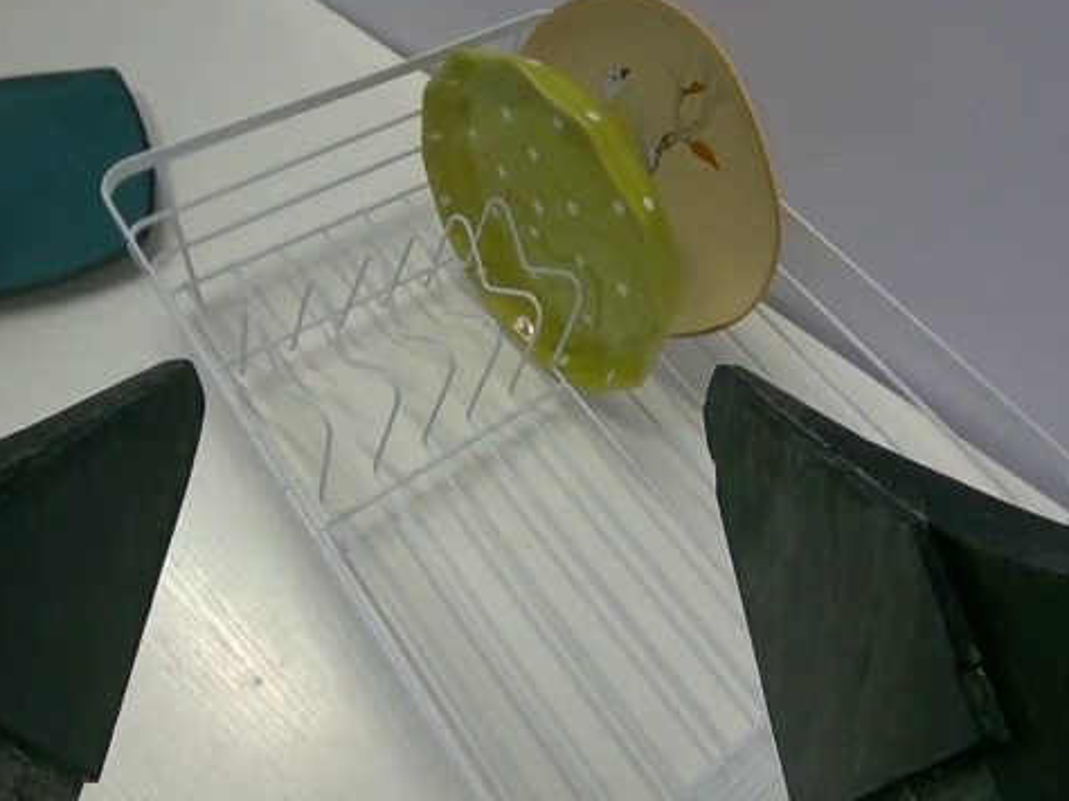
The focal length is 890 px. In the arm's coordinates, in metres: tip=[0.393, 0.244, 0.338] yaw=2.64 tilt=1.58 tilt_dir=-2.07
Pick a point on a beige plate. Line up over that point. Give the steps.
Beige plate: pixel (716, 133)
Going straight down, the gripper lands at: (394, 778)
Error right in the image ≈ 0.138 m
Error up in the image ≈ 0.260 m
Image right, in the arm's axes = (cos(yaw), sin(yaw)) = (cos(2.64), sin(2.64)) = (-0.877, 0.481)
Image up, in the arm's axes = (-sin(yaw), cos(yaw)) = (-0.481, -0.877)
Move = error right × image right + error up × image up = 0.138 × (-0.877, 0.481) + 0.260 × (-0.481, -0.877) = (-0.246, -0.162) m
Target = tip + move = (0.393, 0.244) + (-0.246, -0.162) = (0.147, 0.082) m
Length of the move = √((-0.246)² + (-0.162)²) = 0.295 m
Lined up to begin with (within 0.02 m)? 0.295 ≥ 0.02, so no
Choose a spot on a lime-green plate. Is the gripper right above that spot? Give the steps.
Lime-green plate: pixel (566, 221)
Going straight down, the gripper lands at: (394, 778)
Error right in the image ≈ 0.067 m
Error up in the image ≈ 0.228 m
Image right, in the arm's axes = (cos(yaw), sin(yaw)) = (cos(2.64), sin(2.64)) = (-0.877, 0.481)
Image up, in the arm's axes = (-sin(yaw), cos(yaw)) = (-0.481, -0.877)
Move = error right × image right + error up × image up = 0.067 × (-0.877, 0.481) + 0.228 × (-0.481, -0.877) = (-0.168, -0.168) m
Target = tip + move = (0.393, 0.244) + (-0.168, -0.168) = (0.225, 0.076) m
Length of the move = √((-0.168)² + (-0.168)²) = 0.238 m
Lined up (within 0.02 m)? 0.238 ≥ 0.02, so no
